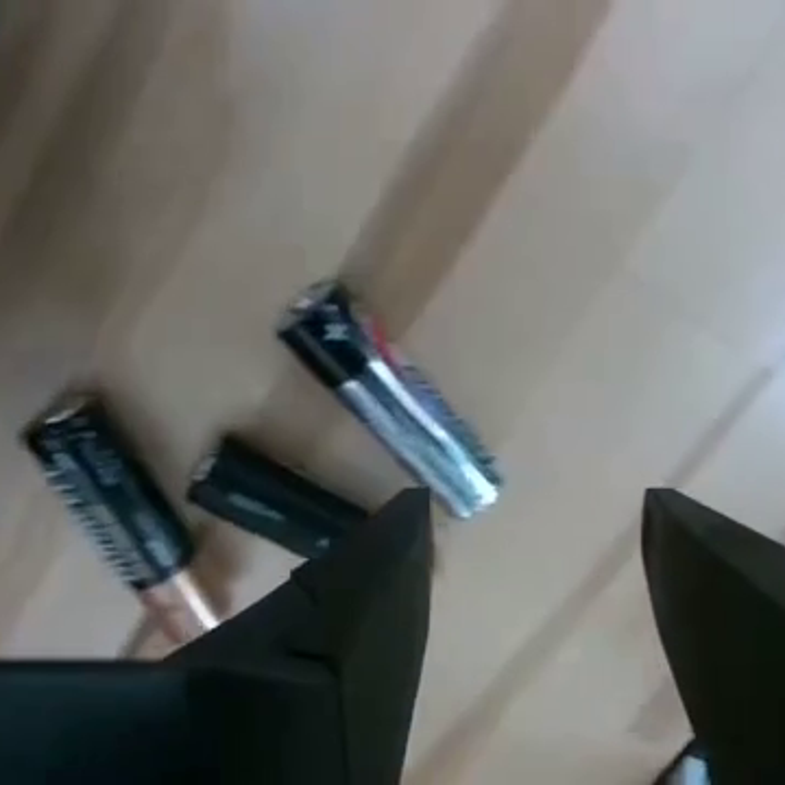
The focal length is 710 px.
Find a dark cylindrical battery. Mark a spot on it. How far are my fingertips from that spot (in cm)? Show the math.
Where the fingertips would meet: pixel (537, 523), depth ≈ 11.0 cm
Dark cylindrical battery: pixel (330, 334), depth ≈ 13.0 cm
Ahead = object depth − fingertip depth = 13.0 − 11.0 = 2.0 cm
Right of the fingertips ≈ -3.6 cm
Down from the fingertips ≈ -3.1 cm
Distance = √(ahead² + right² + down²) = √(2.0² + (-3.6)² + (-3.1)²) = 5.2 cm
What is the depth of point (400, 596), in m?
0.081
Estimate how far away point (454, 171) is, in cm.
12.5
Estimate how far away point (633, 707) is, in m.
0.197
